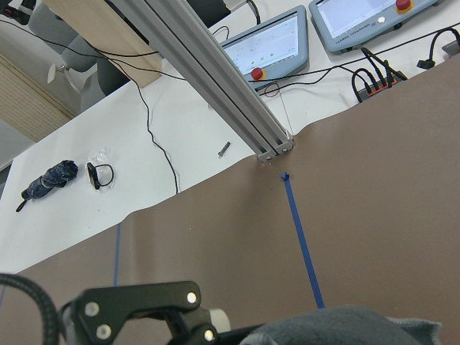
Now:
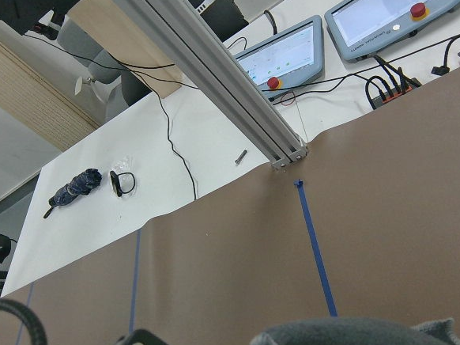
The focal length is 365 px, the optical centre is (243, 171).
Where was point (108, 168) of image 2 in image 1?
[85, 159]
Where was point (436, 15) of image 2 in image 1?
[421, 8]
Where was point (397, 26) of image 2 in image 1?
[382, 19]
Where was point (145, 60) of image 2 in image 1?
[124, 48]
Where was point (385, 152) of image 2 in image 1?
[372, 145]
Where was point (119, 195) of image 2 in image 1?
[97, 187]
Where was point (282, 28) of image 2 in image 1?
[265, 17]
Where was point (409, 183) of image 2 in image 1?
[397, 176]
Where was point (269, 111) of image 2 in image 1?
[257, 103]
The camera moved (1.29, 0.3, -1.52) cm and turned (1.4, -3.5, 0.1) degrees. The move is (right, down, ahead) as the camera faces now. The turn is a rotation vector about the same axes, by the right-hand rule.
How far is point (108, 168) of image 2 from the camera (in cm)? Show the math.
Match in image 1: (85, 159)
Lens distortion: small
With the camera's turn undone = (85, 159) rotated by (-1.4, 3.5, -0.1) degrees = (111, 168)
Shift in x = 111 − 108 = 3 px, too small to triangulate
Estimated depth ≈ 128.3 cm
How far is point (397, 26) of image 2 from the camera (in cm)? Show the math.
Match in image 1: (382, 19)
Lens distortion: small
With the camera's turn undone = (382, 19) rotated by (-1.4, 3.5, -0.1) degrees = (406, 25)
Shift in x = 406 − 397 = 9 px, too small to triangulate
Estimated depth ≈ 79.6 cm
